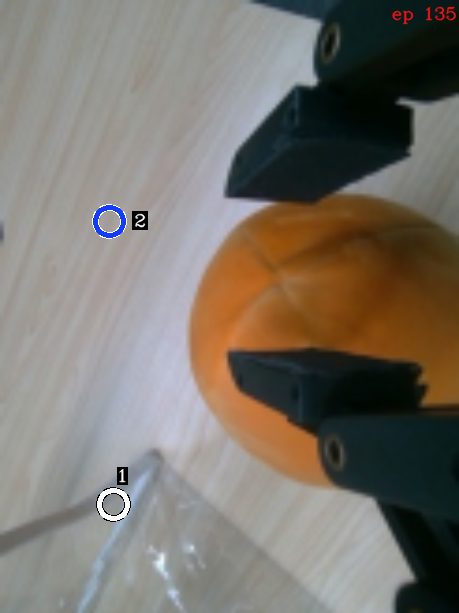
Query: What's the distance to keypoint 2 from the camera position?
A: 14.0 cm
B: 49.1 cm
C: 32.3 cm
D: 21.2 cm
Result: C
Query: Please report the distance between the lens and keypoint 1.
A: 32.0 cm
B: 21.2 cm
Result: A
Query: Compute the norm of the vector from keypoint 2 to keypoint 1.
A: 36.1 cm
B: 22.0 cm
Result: B
